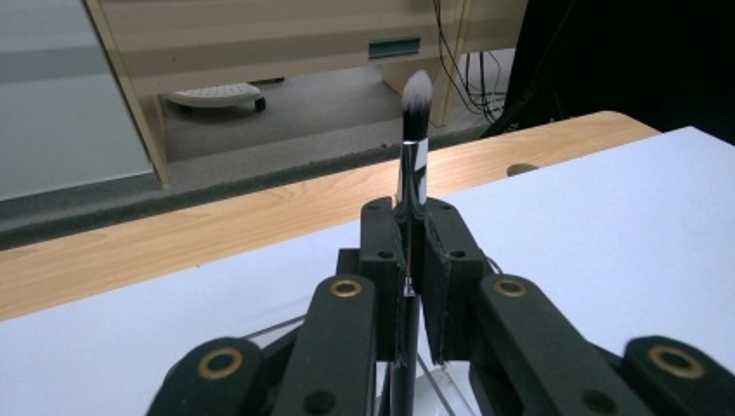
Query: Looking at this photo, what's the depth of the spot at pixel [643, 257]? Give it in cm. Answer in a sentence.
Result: The spot at pixel [643, 257] sits about 30.4 centimetres away.
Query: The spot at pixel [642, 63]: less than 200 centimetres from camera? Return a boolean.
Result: true
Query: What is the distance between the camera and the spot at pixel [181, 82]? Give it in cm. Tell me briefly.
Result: Roughly 116.1 centimetres.
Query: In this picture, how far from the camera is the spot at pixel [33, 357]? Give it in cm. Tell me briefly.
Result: About 22.2 centimetres from the camera.
